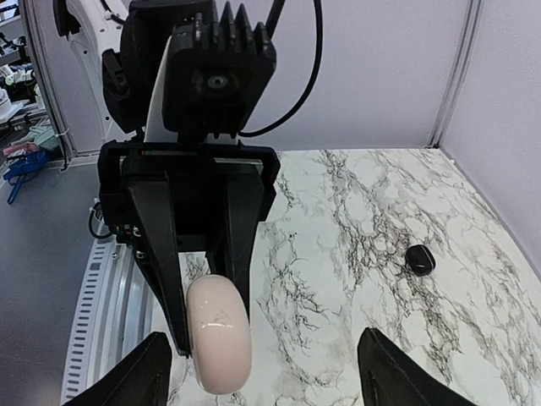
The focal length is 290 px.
Quick one: the point at (360,215) or the case seen at (221,334), which is farther out from the camera? Format: JSON -> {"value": "point at (360,215)"}
Quick one: the point at (403,320) or the point at (44,238), which is farther out from the camera? Format: JSON -> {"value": "point at (44,238)"}
Quick one: the point at (111,353) or the point at (484,224), which is farther out from the camera? Format: JSON -> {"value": "point at (484,224)"}
Quick one: the point at (511,232) or the point at (144,168), which is farther out from the camera? Format: JSON -> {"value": "point at (511,232)"}
How far is the case seen at (221,334) to the point at (111,353), in mm? Format: JSON -> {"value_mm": 332}
